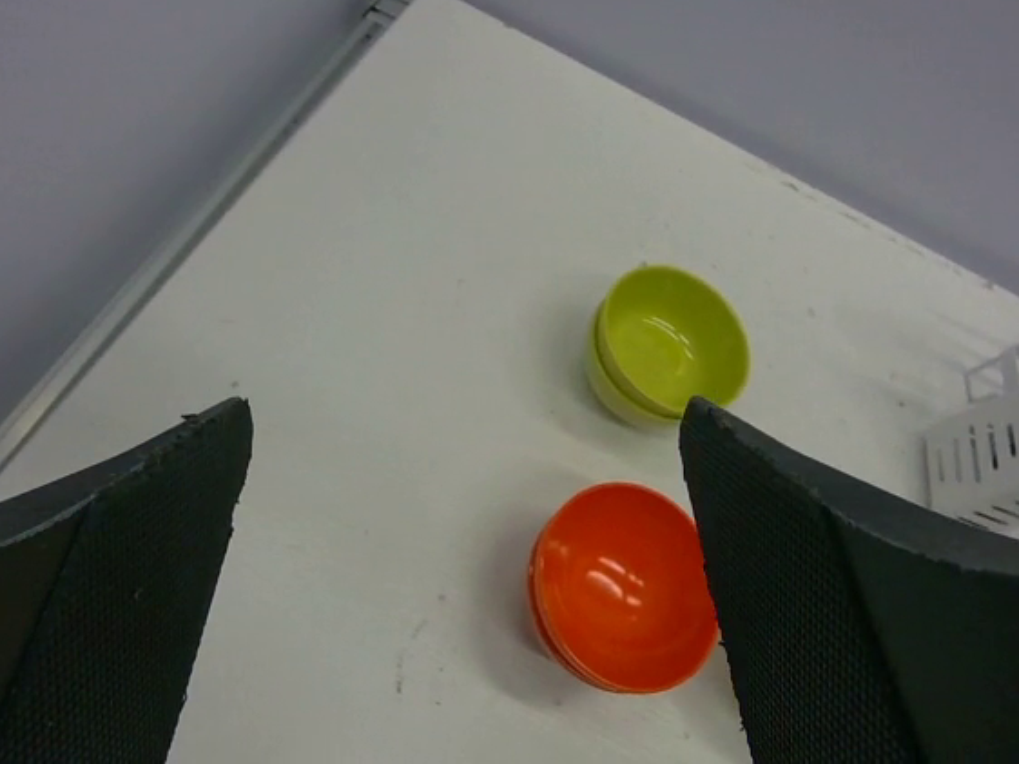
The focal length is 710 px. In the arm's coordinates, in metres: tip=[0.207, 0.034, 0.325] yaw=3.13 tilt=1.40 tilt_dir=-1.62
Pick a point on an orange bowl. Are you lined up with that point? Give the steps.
Orange bowl: at (626, 588)
Going straight down, the gripper lands at: (341, 655)
Offset right in the picture: about 0.169 m
Offset up in the picture: about 0.041 m
Picture right, in the arm's axes = (cos(yaw), sin(yaw)) = (cos(3.13), sin(3.13)) = (-1.000, 0.012)
Picture up, in the arm's axes = (-sin(yaw), cos(yaw)) = (-0.012, -1.000)
Move = offset right * picture right + offset up * picture up = 0.169 * (-1.000, 0.012) + 0.041 * (-0.012, -1.000) = (-0.169, -0.039) m
Goal = tip + move = (0.207, 0.034) + (-0.169, -0.039) = (0.038, -0.005) m
Distance to move = sqrt((-0.169)^2 + (-0.039)^2) = 0.173 m
Lined up (within 0.02 m)? 0.173 >= 0.02, so no
